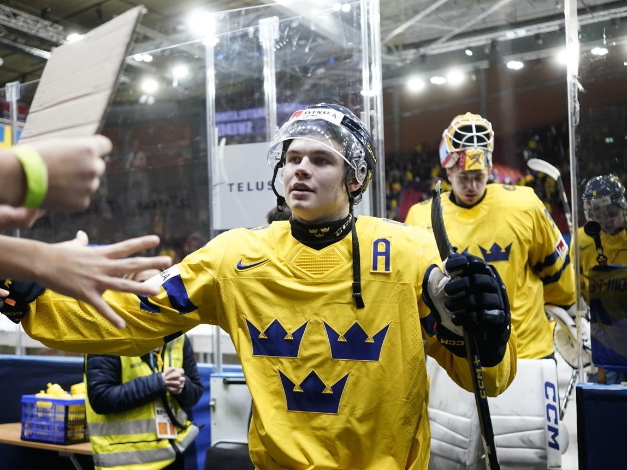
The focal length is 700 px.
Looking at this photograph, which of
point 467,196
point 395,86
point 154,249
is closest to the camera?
point 467,196

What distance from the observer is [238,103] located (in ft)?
14.3

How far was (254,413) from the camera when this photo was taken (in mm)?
2056

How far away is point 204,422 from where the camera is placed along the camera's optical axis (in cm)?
444

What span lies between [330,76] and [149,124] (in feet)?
12.5

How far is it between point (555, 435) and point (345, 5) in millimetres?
2507

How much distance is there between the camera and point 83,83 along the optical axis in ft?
5.01

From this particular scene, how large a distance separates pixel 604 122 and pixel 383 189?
140 cm

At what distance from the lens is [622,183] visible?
2.66 m

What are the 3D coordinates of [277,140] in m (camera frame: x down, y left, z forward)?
(-0.31, 0.12, 2.29)

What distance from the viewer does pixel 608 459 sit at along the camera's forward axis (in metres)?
2.53

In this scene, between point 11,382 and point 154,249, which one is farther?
point 154,249

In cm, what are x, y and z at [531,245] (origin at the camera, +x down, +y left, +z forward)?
(6, -120, 390)

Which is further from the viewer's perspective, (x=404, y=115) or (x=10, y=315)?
(x=404, y=115)

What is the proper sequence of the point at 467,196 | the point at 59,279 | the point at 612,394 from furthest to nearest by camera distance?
the point at 467,196 → the point at 612,394 → the point at 59,279

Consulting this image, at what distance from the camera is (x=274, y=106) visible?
14.0ft

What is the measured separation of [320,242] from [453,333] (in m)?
0.50

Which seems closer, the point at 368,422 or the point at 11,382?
the point at 368,422

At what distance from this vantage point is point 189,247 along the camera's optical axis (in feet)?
23.0

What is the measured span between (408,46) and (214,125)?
8.98m

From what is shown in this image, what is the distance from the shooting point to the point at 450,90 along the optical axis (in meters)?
13.5

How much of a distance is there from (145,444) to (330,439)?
6.33 feet

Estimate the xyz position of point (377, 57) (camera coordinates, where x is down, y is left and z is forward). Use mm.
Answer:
(-986, -353, 3917)
